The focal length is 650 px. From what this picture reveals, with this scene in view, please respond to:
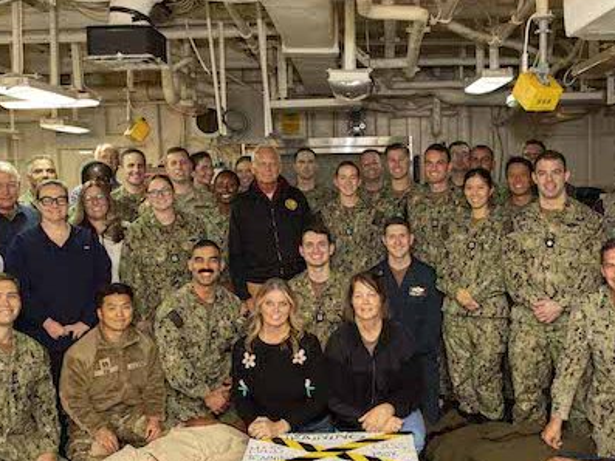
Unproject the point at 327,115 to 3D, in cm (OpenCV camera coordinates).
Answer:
(26, -146, 820)

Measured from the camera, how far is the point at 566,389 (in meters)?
3.26

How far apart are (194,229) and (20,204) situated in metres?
1.42

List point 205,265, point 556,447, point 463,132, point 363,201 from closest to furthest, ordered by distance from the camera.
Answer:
point 556,447, point 205,265, point 363,201, point 463,132

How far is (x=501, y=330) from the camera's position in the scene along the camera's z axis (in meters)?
3.94

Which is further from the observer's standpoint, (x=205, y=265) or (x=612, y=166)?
(x=612, y=166)

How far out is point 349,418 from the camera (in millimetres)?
3412

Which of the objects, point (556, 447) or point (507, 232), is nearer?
point (556, 447)

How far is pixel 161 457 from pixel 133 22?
2.35 m

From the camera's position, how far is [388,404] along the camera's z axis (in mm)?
3414

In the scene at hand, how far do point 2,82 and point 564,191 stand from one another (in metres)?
3.58

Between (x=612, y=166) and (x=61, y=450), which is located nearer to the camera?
(x=61, y=450)

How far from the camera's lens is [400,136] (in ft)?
26.7

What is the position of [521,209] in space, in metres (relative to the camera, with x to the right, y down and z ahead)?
(1.34, -0.13, 3.97)

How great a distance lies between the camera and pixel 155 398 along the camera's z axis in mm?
3750

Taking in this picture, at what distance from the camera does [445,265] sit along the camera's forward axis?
410 centimetres

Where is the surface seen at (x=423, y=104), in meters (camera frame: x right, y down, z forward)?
(1.46, -1.58, 8.05)

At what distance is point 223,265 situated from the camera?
182 inches

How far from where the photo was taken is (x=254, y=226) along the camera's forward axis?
447 centimetres

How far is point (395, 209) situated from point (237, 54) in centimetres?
285

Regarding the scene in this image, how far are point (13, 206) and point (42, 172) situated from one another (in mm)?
625

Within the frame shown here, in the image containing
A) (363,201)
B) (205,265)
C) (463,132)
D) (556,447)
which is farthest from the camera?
(463,132)

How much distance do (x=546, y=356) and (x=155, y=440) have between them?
2.27 m
